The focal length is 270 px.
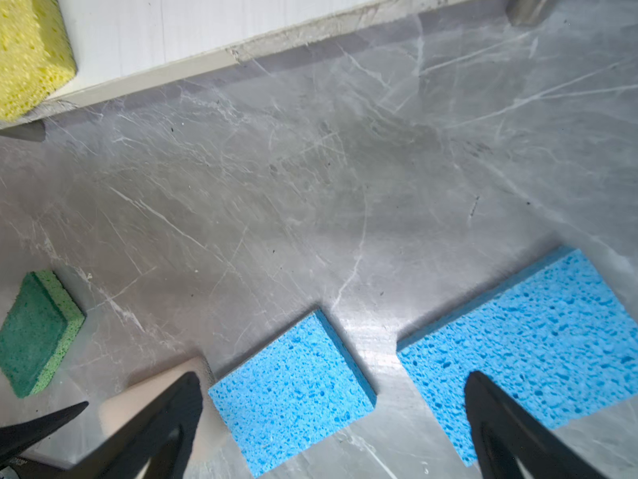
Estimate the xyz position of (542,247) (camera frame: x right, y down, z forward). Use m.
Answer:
(0.141, 0.005, 0.161)

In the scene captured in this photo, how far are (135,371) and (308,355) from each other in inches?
7.71

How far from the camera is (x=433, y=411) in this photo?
17.5 centimetres

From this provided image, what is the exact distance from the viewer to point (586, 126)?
0.493ft

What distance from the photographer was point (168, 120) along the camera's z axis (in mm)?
251

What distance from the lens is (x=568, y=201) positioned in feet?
0.511

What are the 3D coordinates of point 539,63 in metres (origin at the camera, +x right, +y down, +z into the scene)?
(0.136, -0.101, 0.156)

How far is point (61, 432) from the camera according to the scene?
0.326 m

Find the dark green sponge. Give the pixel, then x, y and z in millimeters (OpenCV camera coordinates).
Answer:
[37,336], at (-291, 93, 295)

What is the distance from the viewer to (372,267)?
197 mm

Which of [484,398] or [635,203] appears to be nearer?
[484,398]

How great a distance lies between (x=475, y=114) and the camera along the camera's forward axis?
16.9cm

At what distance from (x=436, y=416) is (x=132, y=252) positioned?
0.293 meters

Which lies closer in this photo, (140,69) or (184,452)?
(184,452)

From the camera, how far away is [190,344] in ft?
0.840

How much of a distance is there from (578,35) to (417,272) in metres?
0.163

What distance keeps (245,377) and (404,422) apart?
127 millimetres

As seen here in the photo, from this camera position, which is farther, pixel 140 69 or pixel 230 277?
pixel 230 277
